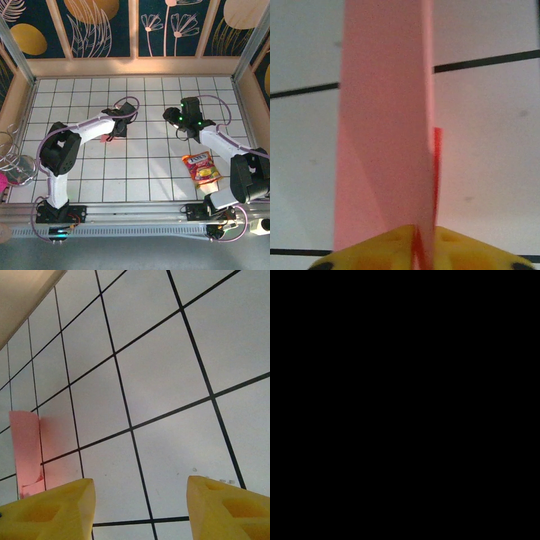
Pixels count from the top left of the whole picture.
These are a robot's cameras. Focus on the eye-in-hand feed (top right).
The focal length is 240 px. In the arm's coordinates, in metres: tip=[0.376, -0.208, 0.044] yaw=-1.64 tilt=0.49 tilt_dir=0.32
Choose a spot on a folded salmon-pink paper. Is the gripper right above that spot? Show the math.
Folded salmon-pink paper: at (385, 123)
Where the gripper would land: (434, 212)
Gap right in the picture ≈ -0.027 m
Gap up in the picture ≈ 0.048 m
Picture right, in the arm's axes = (cos(yaw), sin(yaw)) = (cos(-1.64), sin(-1.64)) = (-0.069, -0.998)
Picture up, in the arm's axes = (-sin(yaw), cos(yaw)) = (0.998, -0.069)
Move = gap right · picture right + gap up · picture up = -0.027 · (-0.069, -0.998) + 0.048 · (0.998, -0.069) = (0.050, 0.024) m
Target = tip + move = (0.376, -0.208) + (0.050, 0.024) = (0.426, -0.184) m
Length of the move = √(0.050² + 0.024²) = 0.055 m
Lined up (within 0.02 m)? 0.055 ≥ 0.02, so no
